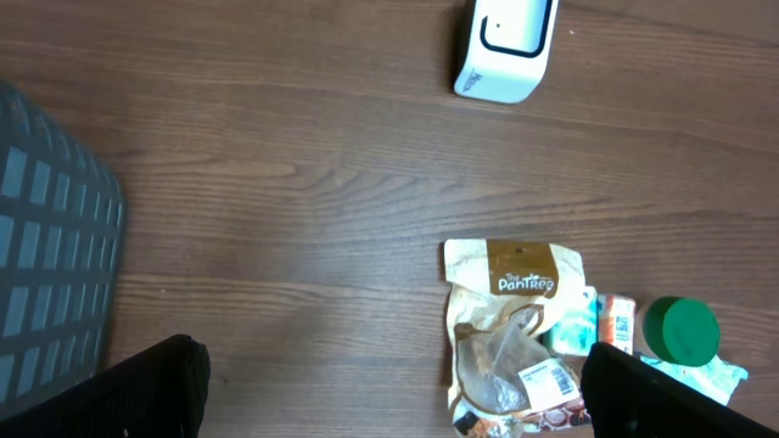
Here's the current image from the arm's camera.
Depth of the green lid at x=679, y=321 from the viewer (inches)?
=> 14.9in.
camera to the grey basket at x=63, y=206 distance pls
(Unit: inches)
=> 10.0in.
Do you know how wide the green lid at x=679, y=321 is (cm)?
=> 7.3cm.
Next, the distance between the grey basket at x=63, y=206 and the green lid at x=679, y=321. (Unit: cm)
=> 52.0cm.
